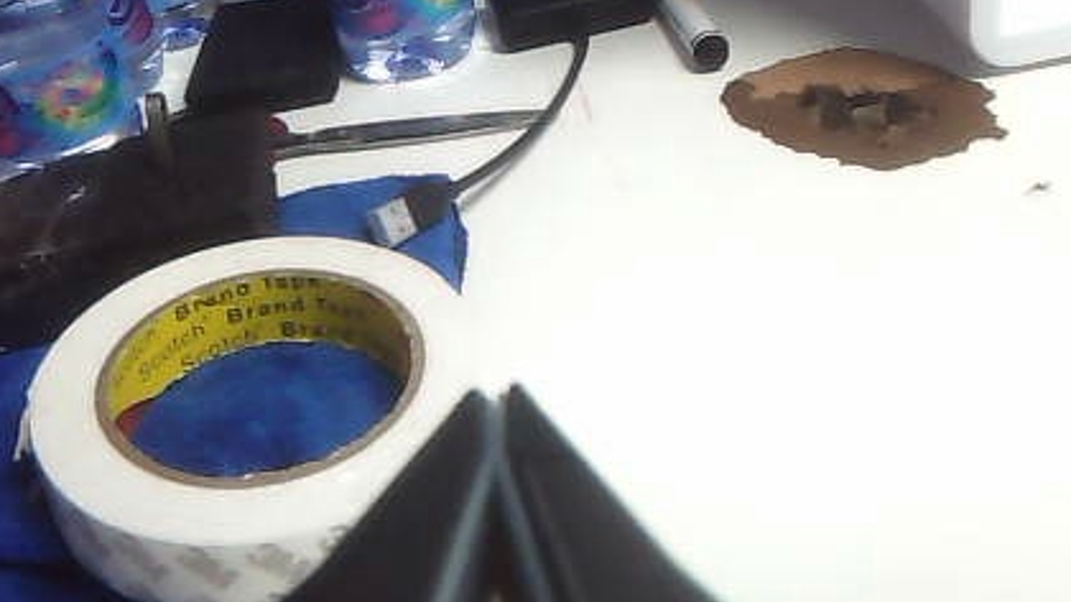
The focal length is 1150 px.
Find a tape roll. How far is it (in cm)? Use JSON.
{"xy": [195, 544], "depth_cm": 25.3}
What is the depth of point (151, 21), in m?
0.600
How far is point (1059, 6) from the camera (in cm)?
44.1
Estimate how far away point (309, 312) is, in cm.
33.8
